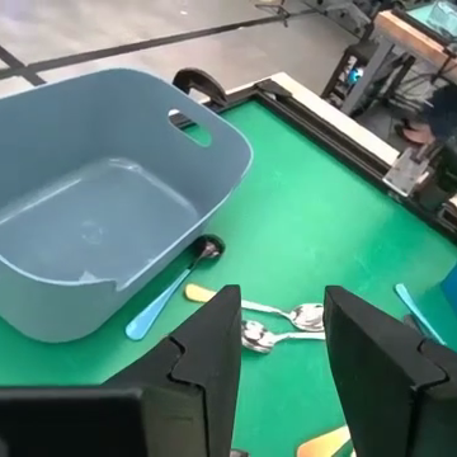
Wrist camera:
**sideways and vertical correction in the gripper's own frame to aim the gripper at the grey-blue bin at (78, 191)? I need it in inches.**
In the gripper's frame, pointing the fingers straight at the grey-blue bin at (78, 191) calls for a shift of 7.6 inches left and 2.1 inches down.

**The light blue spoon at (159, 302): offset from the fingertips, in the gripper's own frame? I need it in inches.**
It's 3.7 inches left, 5.6 inches down and 9.9 inches forward.

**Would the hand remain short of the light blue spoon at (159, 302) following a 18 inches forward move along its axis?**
nope

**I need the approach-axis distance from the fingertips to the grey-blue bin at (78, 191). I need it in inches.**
13.3 inches forward.

